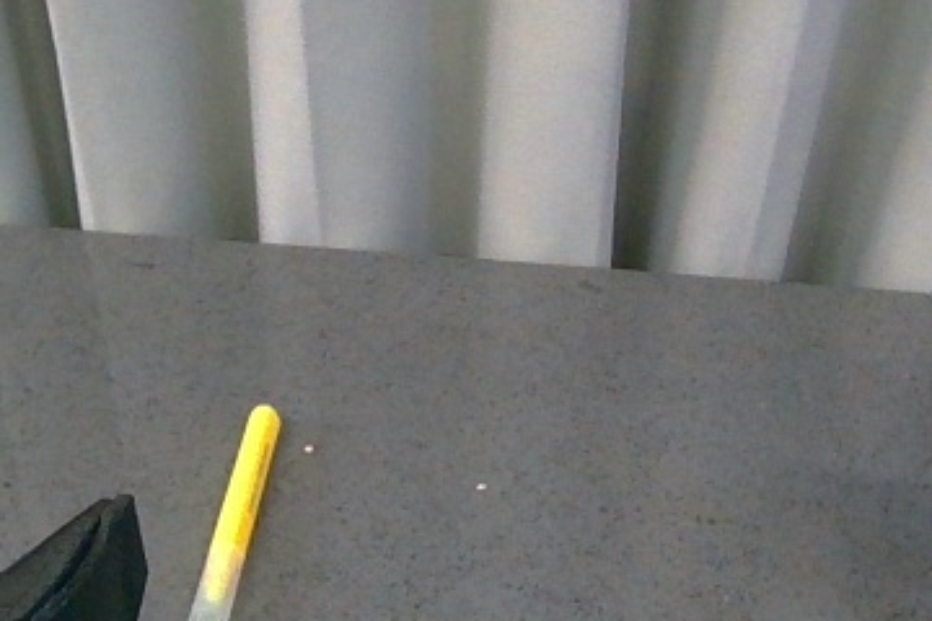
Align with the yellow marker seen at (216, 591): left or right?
Left.
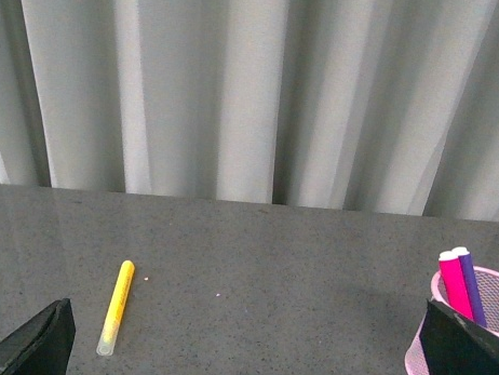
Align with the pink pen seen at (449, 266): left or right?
Right.
